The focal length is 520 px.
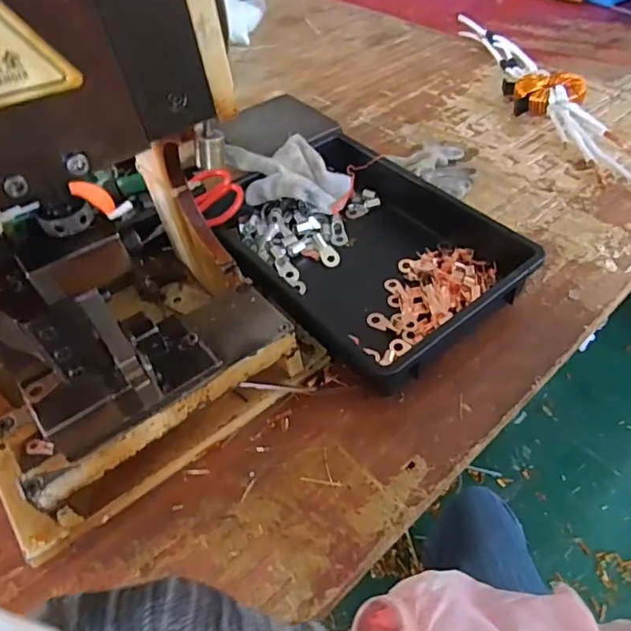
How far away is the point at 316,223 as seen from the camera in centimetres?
70.6

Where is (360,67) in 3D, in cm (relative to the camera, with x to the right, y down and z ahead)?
(9.4, -49.9, 104.2)

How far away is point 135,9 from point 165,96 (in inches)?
1.77

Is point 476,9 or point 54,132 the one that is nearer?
point 54,132

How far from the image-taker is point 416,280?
61.5 centimetres

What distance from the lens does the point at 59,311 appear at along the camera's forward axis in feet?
1.09

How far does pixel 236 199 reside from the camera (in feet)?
2.13

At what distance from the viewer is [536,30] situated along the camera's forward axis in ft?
3.76

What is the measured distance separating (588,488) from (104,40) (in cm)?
128.0

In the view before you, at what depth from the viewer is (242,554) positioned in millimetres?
442

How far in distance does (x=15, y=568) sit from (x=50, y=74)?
0.40 m

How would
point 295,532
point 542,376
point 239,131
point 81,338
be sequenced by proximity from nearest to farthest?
point 81,338 < point 295,532 < point 542,376 < point 239,131

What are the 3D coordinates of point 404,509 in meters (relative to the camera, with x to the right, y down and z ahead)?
(0.078, 0.167, 0.446)

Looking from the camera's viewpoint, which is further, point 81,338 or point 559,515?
point 559,515

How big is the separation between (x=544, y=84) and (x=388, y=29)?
490mm

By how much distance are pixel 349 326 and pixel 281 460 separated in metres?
0.17

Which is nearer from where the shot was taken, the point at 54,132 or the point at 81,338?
the point at 54,132

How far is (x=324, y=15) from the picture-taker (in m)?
1.28

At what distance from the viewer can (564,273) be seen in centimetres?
60.7

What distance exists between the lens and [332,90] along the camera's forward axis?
0.99 metres

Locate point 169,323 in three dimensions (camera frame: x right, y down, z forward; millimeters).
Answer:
(-129, 7, 487)

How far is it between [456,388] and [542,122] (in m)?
0.57

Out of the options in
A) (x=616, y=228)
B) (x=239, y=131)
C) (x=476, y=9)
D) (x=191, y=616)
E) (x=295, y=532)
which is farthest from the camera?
(x=476, y=9)
